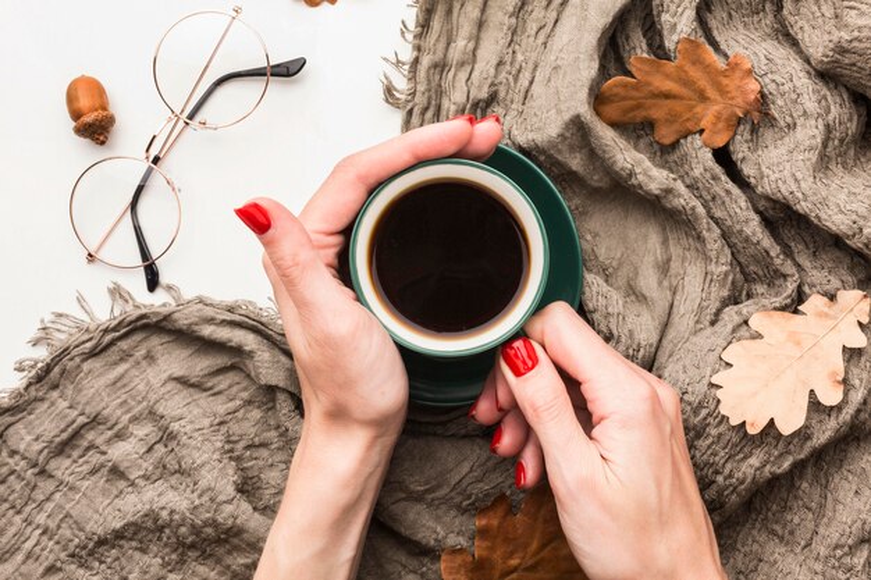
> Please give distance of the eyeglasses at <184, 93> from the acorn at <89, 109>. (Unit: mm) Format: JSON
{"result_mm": 48}
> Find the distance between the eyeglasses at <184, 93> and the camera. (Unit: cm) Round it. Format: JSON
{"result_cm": 67}
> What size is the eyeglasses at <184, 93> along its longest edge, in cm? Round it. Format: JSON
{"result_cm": 15}
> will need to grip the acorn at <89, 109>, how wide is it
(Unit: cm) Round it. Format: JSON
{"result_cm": 2}
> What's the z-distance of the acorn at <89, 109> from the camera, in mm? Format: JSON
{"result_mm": 651}
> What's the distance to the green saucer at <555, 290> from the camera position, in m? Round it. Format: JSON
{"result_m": 0.62}
